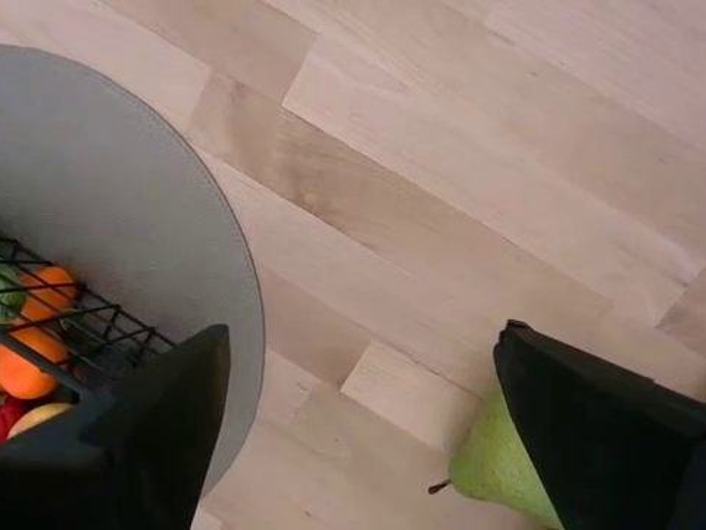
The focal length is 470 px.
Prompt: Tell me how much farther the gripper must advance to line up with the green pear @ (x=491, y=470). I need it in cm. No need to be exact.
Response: roughly 10 cm

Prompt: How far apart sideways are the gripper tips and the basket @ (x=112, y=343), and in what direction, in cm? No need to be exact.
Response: left 16 cm

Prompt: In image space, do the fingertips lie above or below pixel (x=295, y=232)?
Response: below

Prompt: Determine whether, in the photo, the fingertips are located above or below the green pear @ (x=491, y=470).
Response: above

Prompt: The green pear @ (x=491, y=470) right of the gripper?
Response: yes

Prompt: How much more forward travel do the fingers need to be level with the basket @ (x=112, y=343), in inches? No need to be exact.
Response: roughly 7 in

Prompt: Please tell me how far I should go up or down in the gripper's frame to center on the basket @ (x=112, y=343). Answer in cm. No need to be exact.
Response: down 11 cm

